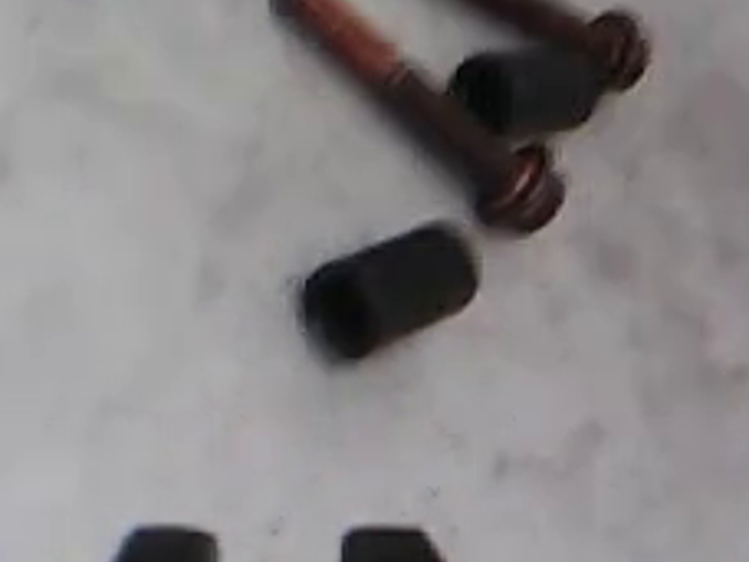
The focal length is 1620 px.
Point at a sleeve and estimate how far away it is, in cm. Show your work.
Location: (392, 290)
Opposite edges: (368, 249), (411, 334)
Span in the image = √((411 − 368)² + (334 − 249)²) = 95 px
Actual span ≈ 1.7 cm
Depth = focal length × actual span ÷ span in the image = 1620 × 1.7 ÷ 95 = 29.0 cm
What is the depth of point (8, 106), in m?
0.253
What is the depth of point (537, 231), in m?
0.346
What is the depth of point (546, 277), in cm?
34.4
